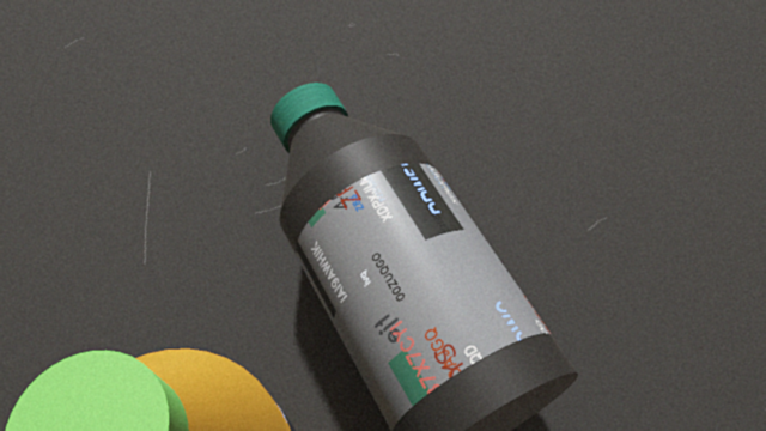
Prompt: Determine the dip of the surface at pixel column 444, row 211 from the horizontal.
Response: 37°.

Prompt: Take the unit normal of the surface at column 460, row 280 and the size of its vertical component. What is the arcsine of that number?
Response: 74°.

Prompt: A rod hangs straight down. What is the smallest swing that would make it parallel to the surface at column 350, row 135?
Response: 57°.

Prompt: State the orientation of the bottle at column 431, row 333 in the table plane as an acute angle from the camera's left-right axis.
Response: 61°.

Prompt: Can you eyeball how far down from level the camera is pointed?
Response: 62°.

